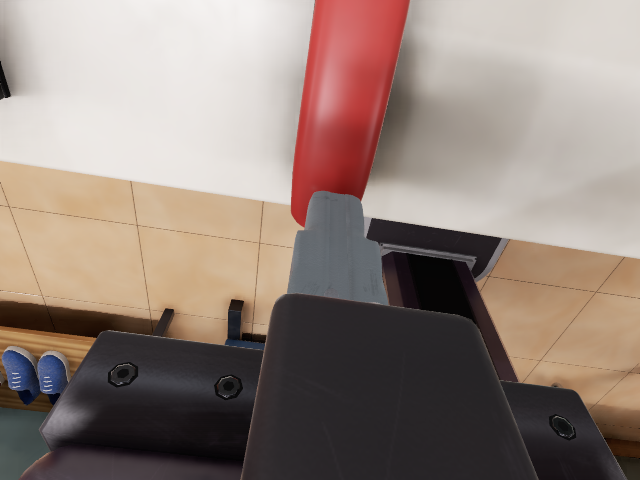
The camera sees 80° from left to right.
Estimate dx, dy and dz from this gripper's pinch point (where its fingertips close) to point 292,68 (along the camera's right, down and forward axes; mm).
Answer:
(-19, -82, 41)

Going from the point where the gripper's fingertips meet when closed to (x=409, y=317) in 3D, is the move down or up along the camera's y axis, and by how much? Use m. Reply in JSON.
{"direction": "down", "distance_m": 0.019}

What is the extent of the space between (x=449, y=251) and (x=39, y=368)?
58.07 inches

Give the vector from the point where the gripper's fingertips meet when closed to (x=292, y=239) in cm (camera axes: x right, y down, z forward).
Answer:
(-9.9, 0.6, 116.0)

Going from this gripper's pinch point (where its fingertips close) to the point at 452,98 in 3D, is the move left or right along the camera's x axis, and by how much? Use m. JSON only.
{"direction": "right", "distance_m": 0.067}

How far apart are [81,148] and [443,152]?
8.48 inches

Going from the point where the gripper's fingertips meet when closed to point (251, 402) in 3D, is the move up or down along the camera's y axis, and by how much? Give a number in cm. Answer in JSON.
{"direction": "down", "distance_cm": 3.5}

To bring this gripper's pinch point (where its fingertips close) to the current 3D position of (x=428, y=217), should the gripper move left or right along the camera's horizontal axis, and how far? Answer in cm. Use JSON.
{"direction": "right", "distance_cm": 6.6}

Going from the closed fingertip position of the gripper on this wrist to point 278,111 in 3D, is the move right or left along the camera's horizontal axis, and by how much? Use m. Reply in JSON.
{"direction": "left", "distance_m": 0.028}

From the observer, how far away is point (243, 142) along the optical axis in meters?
0.22

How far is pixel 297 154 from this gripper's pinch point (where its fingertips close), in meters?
0.04

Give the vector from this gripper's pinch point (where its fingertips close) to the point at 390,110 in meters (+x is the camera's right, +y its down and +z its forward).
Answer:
(0.034, -0.064, 0.053)

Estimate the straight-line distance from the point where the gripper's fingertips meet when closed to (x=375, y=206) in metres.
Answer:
0.10

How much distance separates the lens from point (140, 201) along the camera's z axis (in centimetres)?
124.5

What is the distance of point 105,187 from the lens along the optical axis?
3.997 feet

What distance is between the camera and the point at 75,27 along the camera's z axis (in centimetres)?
19.1

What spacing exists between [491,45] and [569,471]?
191mm

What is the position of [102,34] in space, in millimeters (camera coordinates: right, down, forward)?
(-109, -103, 192)

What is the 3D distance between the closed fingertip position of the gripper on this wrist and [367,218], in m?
0.82

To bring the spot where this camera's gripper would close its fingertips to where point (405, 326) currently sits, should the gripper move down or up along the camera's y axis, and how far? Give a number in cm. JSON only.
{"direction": "down", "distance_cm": 2.0}
